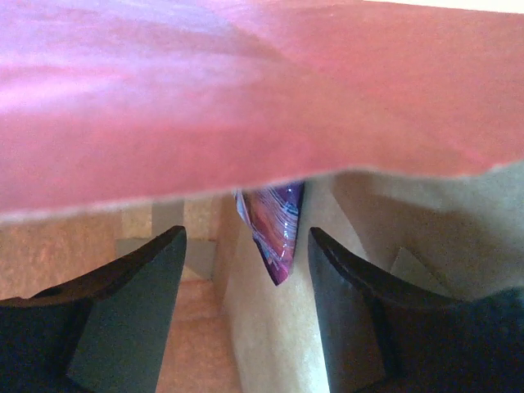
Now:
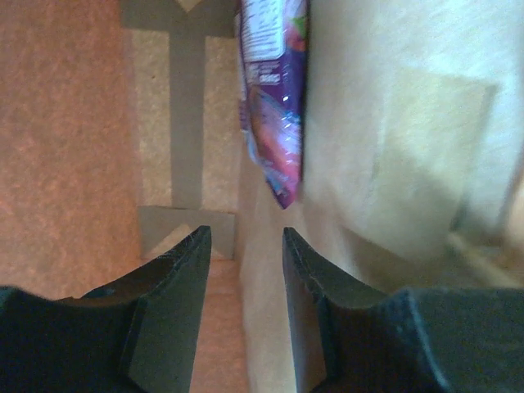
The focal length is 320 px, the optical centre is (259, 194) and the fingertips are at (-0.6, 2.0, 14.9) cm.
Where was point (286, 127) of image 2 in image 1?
[284, 214]
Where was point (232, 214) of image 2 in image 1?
[212, 241]
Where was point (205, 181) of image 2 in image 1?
[186, 213]
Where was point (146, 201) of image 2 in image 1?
[124, 234]
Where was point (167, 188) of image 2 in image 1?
[147, 221]
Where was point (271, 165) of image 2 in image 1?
[264, 239]
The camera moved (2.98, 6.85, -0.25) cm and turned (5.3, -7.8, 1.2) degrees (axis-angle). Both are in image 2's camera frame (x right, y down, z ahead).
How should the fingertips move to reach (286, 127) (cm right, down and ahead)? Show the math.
Same point in image 1: (284, 214)
Lens distortion: small
Without the rotation = (284, 214) rotated by (-5.3, 7.8, -1.2) degrees = (330, 244)
Disparity in y = 244 - 127 = 117 px
Pixels from centre = 244 - 194 = 50 px
Depth = (focal length * move down - pixels from centre * move ahead) / disparity = (320 * 6.85 - 50 * (-0.25)) / 117 = (2192 - (-12.5)) / 117 = 2204.5 / 117 = 18.8 cm
Right of the camera = (x - centre x) * depth / focal length = (286 - 259) * 18.8 / 320 = 1.6 cm
Down from the camera = (y - centre y) * depth / focal length = (127 - 194) * 18.8 / 320 = -3.9 cm
Offset = (right, down, depth) - fingertips = (1.6, -3.9, 18.8) - (-0.6, 2.0, 14.9) = (2.2, -5.9, 3.9) cm
Would the fingertips close on that exact spot? no
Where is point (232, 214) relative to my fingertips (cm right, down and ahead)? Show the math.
Same point in image 1: (212, 241)
Lens distortion: small
Without the rotation = (212, 241) rotated by (-5.3, 7.8, -1.2) degrees = (257, 272)
Disparity in y = 272 - 214 = 58 px
Pixels from centre = 272 - 194 = 78 px
Depth = (focal length * move down - pixels from centre * move ahead) / disparity = (320 * 6.85 - 78 * (-0.25)) / 58 = (2192 - (-19.5)) / 58 = 2211.5 / 58 = 38.1 cm
Right of the camera = (x - centre x) * depth / focal length = (232 - 259) * 38.1 / 320 = -3.2 cm
Down from the camera = (y - centre y) * depth / focal length = (214 - 194) * 38.1 / 320 = 2.4 cm
Offset = (right, down, depth) - fingertips = (-3.2, 2.4, 38.1) - (-0.6, 2.0, 14.9) = (-2.6, 0.4, 23.2) cm
Would the fingertips close on that exact spot? no
